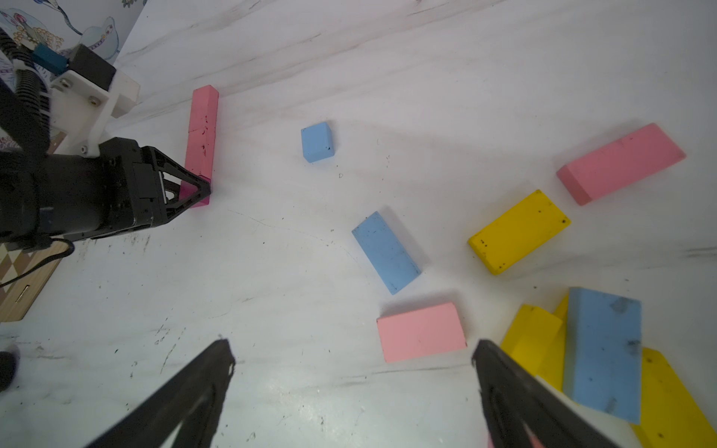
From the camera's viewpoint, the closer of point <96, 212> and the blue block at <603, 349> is the blue block at <603, 349>.
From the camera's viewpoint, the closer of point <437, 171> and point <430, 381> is point <430, 381>.
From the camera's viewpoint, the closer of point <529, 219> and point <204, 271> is point <529, 219>.
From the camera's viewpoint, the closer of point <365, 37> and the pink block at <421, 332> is the pink block at <421, 332>.
